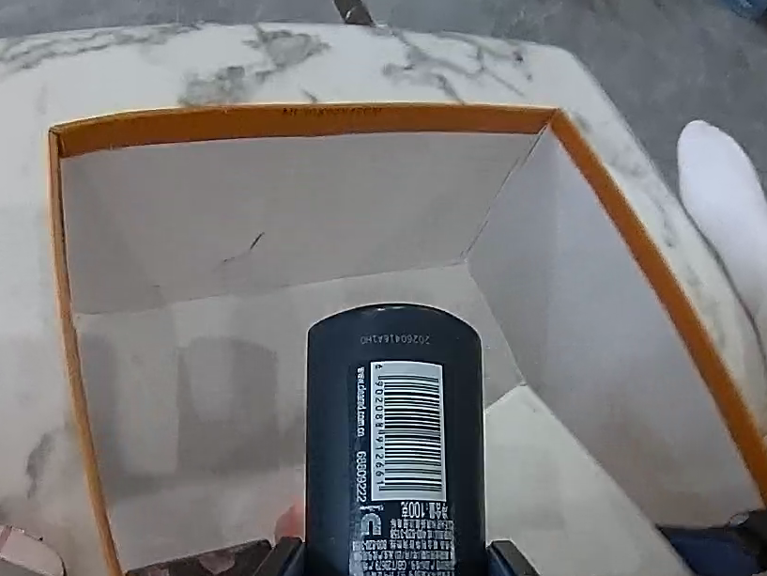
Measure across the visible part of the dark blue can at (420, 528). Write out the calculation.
True span ~ 3.6 cm
Endpoints: (305, 529), (484, 528)
Span in pixels = sqrt((484 - 305)**2 + (529 - 528)**2) = 179 px
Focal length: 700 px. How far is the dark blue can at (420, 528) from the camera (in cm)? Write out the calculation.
Distance = focal length * true span / span in pixels = 700 * 3.6 / 179 = 14.1 cm
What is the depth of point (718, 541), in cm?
20.9
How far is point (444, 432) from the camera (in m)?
0.141
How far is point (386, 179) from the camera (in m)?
0.294
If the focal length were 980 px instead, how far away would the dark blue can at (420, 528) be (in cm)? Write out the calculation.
Distance = focal length * true span / span in pixels = 980 * 3.6 / 179 = 19.7 cm
